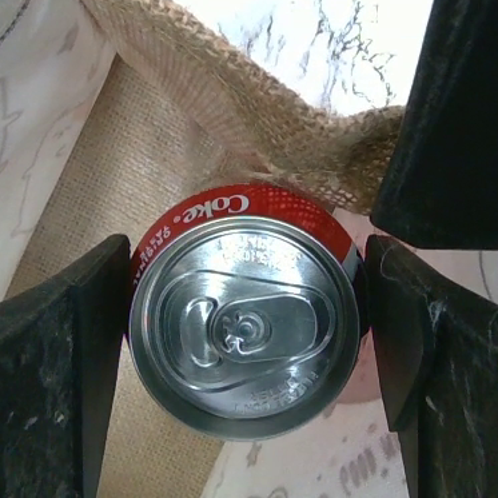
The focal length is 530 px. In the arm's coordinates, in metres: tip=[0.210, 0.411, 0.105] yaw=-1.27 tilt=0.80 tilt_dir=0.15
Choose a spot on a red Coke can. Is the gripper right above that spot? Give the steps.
Red Coke can: at (243, 325)
Where the gripper would land: (250, 244)
Error right in the picture ≈ -0.006 m
Error up in the picture ≈ -0.012 m
Picture right, in the arm's axes = (cos(yaw), sin(yaw)) = (cos(-1.27), sin(-1.27)) = (0.296, -0.955)
Picture up, in the arm's axes = (-sin(yaw), cos(yaw)) = (0.955, 0.296)
Move = error right · picture right + error up · picture up = -0.006 · (0.296, -0.955) + (-0.012) · (0.955, 0.296) = (-0.013, 0.002) m
Goal = tip + move = (0.210, 0.411) + (-0.013, 0.002) = (0.197, 0.413) m
Distance to move = √((-0.013)² + 0.002²) = 0.013 m
Lined up (within 0.02 m)? 0.013 < 0.02, so yes
